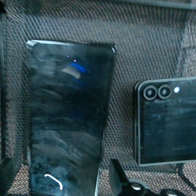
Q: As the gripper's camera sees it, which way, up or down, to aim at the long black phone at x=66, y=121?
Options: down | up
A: up
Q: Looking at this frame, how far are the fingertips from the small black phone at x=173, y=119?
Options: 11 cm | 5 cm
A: 11 cm
